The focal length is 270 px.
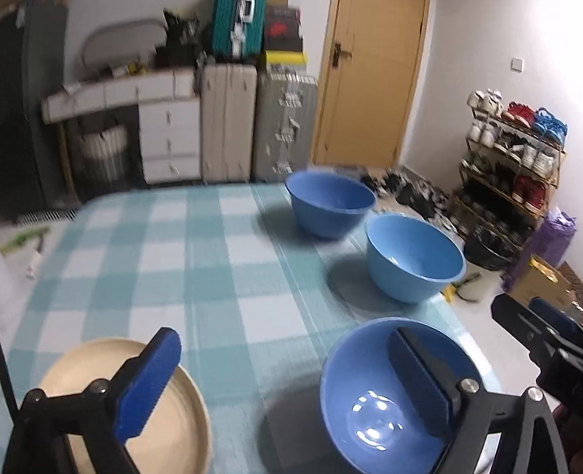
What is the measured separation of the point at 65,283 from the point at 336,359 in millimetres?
415

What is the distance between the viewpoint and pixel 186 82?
1.181m

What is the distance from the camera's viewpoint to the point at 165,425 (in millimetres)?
188

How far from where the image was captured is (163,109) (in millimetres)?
1207

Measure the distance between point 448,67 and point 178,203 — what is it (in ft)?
7.807

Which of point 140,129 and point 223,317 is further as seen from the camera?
point 140,129

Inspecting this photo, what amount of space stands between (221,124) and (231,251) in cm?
115.6

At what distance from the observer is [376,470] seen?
15.5 cm

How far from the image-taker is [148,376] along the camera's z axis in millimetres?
74

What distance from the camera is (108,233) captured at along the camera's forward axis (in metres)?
0.425

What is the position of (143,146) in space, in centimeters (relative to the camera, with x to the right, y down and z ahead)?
(-82.7, -52.5, 127.6)

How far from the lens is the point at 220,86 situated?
1.218 m

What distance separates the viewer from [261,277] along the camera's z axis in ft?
1.292

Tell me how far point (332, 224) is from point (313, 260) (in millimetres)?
68

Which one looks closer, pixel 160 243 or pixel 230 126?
pixel 160 243

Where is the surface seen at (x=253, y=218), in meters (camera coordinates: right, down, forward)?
(-0.075, -0.037, 0.528)

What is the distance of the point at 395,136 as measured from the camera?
2250 mm

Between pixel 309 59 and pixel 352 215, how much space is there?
1799 millimetres

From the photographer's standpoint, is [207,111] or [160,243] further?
[207,111]

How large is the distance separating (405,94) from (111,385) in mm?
2620

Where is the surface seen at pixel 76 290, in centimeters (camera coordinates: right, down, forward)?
(-32.9, 7.6, 30.4)

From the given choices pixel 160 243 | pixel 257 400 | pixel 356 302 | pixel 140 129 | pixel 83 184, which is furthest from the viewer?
pixel 83 184

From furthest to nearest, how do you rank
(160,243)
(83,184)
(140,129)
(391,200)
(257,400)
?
1. (391,200)
2. (83,184)
3. (140,129)
4. (160,243)
5. (257,400)
